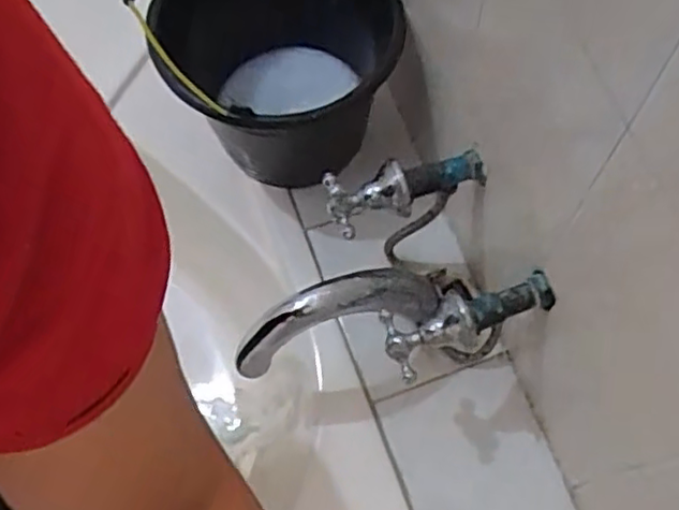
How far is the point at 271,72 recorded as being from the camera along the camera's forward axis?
1.043 metres

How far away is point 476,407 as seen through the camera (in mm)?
867

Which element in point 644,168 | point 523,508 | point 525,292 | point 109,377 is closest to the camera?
point 109,377

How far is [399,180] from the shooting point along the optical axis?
29.15 inches

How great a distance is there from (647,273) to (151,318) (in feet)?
1.438

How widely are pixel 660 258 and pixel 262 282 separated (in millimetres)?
600

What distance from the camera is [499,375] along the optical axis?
0.882 m

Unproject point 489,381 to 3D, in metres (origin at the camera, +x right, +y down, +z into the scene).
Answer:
(0.188, 0.159, 0.881)

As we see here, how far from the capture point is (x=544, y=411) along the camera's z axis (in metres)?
0.815

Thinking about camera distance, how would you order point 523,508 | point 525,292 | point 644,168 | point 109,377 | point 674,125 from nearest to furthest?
point 109,377
point 674,125
point 644,168
point 525,292
point 523,508

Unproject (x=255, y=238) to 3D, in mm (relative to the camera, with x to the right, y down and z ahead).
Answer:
(-116, -22, 1014)

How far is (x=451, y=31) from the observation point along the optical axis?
0.838 meters

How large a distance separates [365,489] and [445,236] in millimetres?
332

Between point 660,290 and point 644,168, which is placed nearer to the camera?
point 644,168

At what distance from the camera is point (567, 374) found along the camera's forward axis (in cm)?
75.2

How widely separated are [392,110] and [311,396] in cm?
41.6

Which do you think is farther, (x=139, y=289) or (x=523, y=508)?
(x=523, y=508)

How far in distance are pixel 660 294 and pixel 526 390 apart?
13.09 inches

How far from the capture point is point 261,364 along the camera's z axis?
30.08 inches

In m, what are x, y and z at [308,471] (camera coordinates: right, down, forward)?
(-0.037, 0.262, 0.865)

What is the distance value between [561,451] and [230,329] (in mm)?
485

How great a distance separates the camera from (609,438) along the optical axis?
70.1 cm

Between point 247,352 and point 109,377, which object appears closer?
point 109,377
